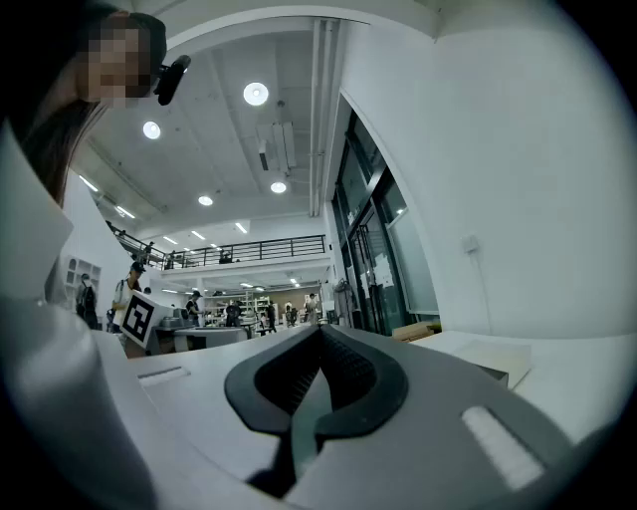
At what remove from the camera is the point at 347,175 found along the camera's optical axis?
389.1 cm

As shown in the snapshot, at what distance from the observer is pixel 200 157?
3.708 metres

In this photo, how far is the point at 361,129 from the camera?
2.623 metres

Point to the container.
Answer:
(503, 361)

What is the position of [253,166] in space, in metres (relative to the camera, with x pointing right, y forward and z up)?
(-2.313, 4.542, 2.913)

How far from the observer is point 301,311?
505.2 centimetres

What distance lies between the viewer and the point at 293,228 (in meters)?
5.814

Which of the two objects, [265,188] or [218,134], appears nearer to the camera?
[218,134]

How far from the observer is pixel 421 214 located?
1019mm

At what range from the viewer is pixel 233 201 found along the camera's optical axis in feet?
17.961

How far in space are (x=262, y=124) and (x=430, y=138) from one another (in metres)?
4.423

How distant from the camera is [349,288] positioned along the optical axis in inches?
143.05

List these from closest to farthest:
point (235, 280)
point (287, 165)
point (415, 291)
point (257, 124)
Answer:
point (415, 291)
point (257, 124)
point (287, 165)
point (235, 280)

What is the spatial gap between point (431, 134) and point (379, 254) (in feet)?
6.335

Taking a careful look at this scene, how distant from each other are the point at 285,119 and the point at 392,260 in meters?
4.385

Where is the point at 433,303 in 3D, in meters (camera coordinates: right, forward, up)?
(1.211, 1.331, -0.560)

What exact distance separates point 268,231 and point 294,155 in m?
2.953
